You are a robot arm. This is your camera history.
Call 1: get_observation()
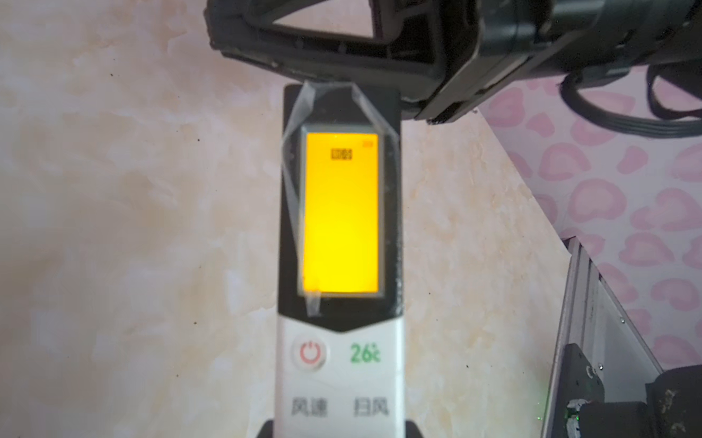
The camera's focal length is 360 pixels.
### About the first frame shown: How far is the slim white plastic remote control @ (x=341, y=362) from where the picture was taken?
Roughly 3.0 in

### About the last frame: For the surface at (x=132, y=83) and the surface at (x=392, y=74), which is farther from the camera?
The surface at (x=132, y=83)

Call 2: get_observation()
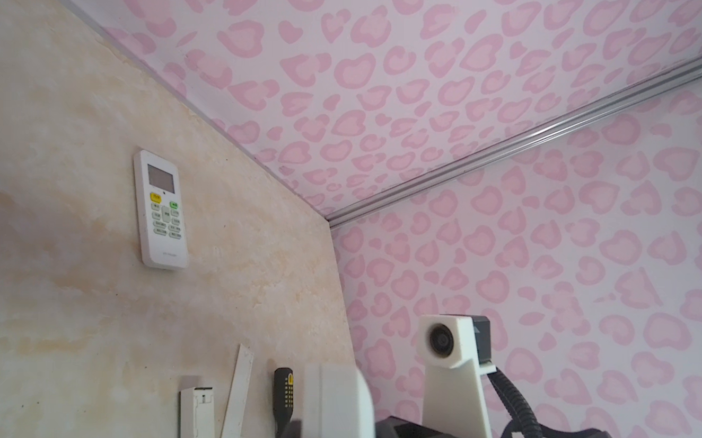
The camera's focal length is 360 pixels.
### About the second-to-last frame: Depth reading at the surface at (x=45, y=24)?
Roughly 7.5 in

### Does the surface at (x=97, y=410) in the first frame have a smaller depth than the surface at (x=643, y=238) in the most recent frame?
Yes

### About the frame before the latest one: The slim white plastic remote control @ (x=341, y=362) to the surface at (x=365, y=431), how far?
Roughly 0.6 in

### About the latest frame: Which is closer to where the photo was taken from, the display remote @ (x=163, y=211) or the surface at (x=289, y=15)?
The display remote @ (x=163, y=211)

